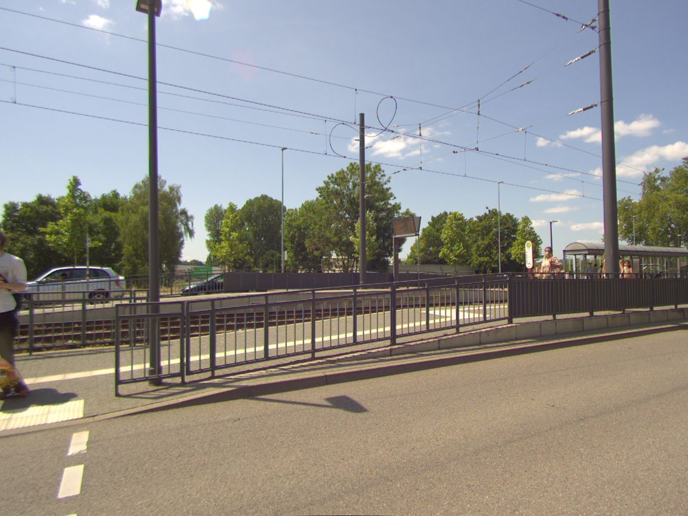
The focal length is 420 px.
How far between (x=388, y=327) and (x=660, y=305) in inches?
363

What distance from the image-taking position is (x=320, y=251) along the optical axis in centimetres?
5972

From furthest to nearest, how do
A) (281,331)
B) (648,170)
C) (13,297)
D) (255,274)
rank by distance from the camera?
(648,170) → (255,274) → (281,331) → (13,297)

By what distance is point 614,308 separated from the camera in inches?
403

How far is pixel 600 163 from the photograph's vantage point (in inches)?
437

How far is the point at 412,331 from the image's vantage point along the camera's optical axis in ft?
23.7

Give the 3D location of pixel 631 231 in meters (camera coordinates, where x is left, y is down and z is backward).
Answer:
(-47.56, -4.20, -69.79)

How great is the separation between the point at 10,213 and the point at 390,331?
194 ft

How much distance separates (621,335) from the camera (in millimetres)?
8876

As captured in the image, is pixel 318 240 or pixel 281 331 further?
pixel 318 240

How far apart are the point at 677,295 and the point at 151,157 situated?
14026 mm

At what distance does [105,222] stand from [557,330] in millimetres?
59847

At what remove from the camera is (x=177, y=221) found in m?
59.9

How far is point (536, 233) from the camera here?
2164 inches

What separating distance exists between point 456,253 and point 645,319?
3898 centimetres

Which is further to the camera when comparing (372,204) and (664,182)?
(664,182)

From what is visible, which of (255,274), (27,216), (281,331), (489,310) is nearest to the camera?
(281,331)

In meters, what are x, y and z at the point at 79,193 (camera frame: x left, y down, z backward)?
(19.61, -4.61, -31.60)

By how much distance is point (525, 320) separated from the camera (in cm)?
820

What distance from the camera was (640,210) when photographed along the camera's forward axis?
65863 mm

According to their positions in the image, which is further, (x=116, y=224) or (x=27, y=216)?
(x=116, y=224)

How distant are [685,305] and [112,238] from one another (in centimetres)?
5964

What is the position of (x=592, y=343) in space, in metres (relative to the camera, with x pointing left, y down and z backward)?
(-4.67, 1.54, -7.90)
